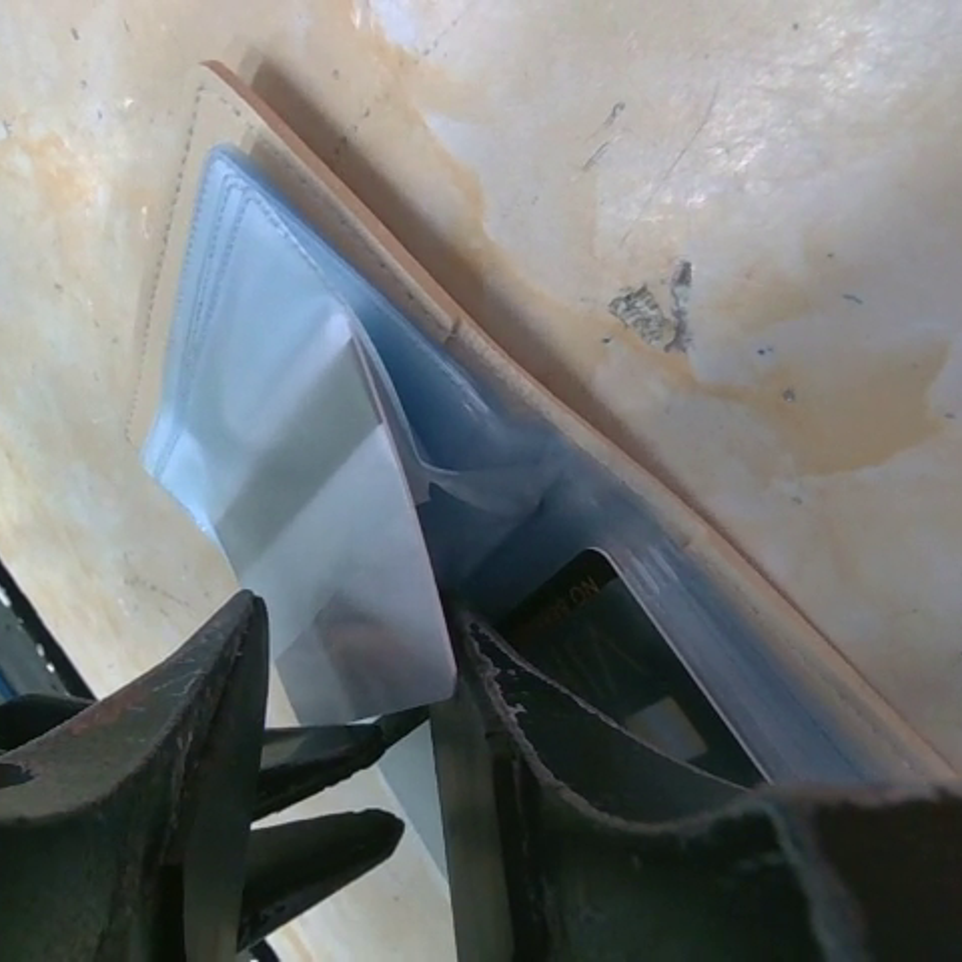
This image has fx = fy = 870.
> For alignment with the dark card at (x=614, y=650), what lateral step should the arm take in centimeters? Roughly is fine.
4 right
